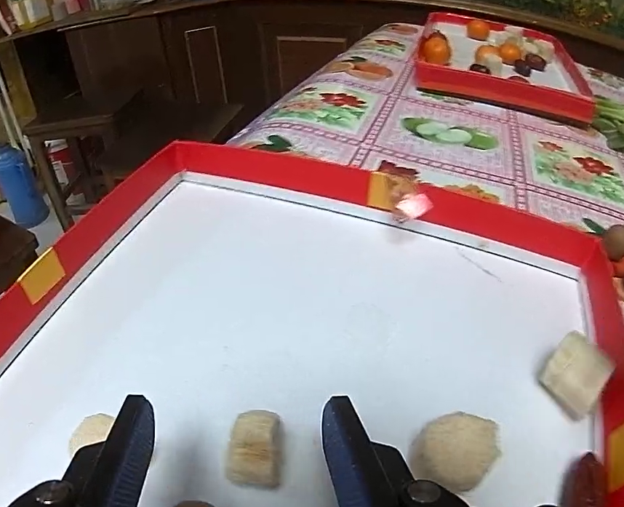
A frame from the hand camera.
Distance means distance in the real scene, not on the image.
### How much distance lies between point [585, 380] and point [411, 425], point to point?
~7.3 centimeters

### Which one is closer up, point [234, 247] or point [443, 445]?
Point [443, 445]

### what is distance of point [411, 425] to the camera
~15.7 centimeters

### Which sits further from the lens, point [347, 448] or point [391, 279]?
Point [391, 279]

### Please determine how far apart point [391, 279] and point [347, 448] are.
~13.1 centimeters

